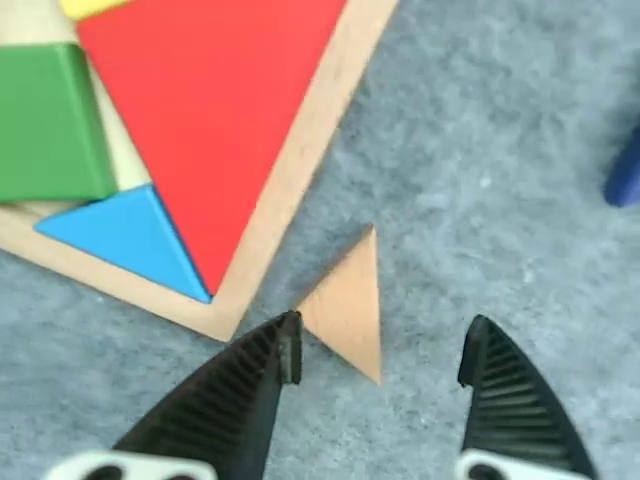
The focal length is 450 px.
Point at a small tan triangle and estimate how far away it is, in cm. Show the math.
Pixel: (341, 309)
Endpoints: (297, 308), (378, 304)
Size in pixels = sqrt((378 - 297)^2 + (308 - 304)^2) = 81 px
True size ≈ 2.3 cm
Depth = focal length * true size / size in pixels = 450 * 2.3 / 81 = 12.8 cm
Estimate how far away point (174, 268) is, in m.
0.118
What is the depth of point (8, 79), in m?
0.100
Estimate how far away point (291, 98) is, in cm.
10.1
